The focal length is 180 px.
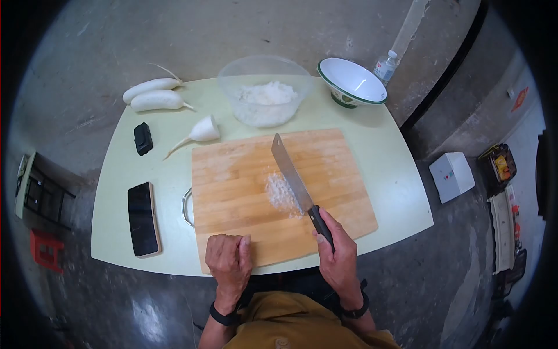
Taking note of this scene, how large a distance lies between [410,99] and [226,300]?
990mm

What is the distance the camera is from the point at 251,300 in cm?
37.3

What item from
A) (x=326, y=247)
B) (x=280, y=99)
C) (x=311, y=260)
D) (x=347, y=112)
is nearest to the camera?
(x=326, y=247)

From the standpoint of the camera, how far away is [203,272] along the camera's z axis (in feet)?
0.919

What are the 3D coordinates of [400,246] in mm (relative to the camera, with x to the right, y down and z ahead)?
(923, 534, 1030)

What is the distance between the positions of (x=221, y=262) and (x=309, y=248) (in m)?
0.169

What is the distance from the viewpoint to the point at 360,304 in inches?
8.80

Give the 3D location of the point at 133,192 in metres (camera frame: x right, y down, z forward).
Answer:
(-0.342, 0.041, 0.323)

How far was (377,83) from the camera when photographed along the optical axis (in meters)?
0.466

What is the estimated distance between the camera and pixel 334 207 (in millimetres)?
355

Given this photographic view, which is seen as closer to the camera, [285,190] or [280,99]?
[285,190]

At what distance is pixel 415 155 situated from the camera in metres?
1.573

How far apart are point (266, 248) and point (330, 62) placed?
596 millimetres

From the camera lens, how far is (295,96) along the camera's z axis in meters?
0.457

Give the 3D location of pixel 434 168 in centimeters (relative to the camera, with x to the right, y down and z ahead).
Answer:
(159.9, -6.7, 130.3)

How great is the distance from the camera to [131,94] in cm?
41.7

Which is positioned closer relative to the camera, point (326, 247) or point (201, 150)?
point (326, 247)

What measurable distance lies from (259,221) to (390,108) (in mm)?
784

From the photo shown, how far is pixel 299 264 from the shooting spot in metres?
0.312

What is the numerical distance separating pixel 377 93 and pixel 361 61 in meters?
0.165

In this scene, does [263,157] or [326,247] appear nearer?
[326,247]

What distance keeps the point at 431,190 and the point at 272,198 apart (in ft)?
6.162

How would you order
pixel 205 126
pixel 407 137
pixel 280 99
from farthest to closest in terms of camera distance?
1. pixel 407 137
2. pixel 280 99
3. pixel 205 126
